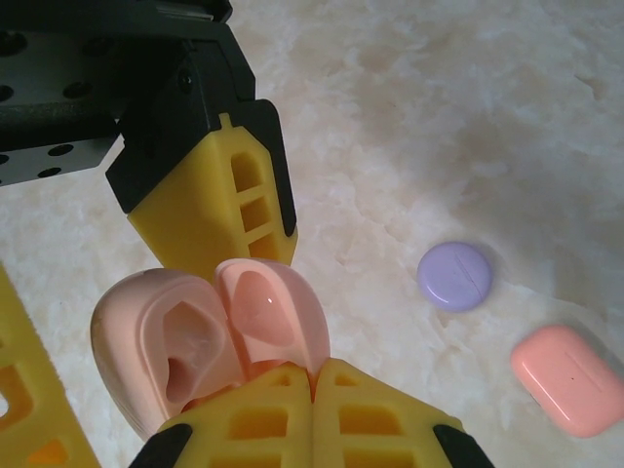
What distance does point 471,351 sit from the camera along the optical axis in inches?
10.08

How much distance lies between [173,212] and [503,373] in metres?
0.233

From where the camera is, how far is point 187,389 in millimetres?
80

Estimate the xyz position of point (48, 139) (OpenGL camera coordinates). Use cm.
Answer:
(-7.2, 2.7, -10.3)

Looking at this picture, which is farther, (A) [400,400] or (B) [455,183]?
(B) [455,183]

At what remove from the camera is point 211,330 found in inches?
3.39

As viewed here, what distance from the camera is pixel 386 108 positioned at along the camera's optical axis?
341mm

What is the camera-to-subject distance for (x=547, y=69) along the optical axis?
0.313 metres

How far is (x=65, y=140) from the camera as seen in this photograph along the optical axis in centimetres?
10.6

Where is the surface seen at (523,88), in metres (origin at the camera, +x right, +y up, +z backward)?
(0.174, 0.124, -0.313)

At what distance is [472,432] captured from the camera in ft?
0.787

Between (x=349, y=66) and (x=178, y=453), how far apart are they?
1.226 feet

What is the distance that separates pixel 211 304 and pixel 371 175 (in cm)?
25.6

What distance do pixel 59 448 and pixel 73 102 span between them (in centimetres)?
7.9

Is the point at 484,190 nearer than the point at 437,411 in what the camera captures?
No

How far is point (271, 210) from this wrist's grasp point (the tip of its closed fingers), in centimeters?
4.7

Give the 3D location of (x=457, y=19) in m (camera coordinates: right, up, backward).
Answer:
(0.136, 0.205, -0.355)

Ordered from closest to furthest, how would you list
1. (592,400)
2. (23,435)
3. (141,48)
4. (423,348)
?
1. (23,435)
2. (141,48)
3. (592,400)
4. (423,348)

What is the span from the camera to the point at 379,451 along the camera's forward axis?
0.190ft

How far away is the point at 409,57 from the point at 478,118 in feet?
0.306

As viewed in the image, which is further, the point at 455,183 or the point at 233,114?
the point at 455,183

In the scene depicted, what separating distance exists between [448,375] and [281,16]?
0.395 meters

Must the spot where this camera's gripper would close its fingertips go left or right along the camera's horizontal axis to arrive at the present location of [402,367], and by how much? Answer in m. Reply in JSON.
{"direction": "right", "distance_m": 0.061}

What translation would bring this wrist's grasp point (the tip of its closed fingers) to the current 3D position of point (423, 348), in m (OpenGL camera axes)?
(0.076, -0.041, -0.171)

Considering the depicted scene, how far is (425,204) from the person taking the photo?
301 mm

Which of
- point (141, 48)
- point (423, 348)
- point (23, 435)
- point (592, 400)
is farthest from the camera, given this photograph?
point (423, 348)

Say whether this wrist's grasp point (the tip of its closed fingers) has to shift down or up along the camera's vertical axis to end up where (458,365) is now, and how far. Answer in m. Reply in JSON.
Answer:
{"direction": "down", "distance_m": 0.050}
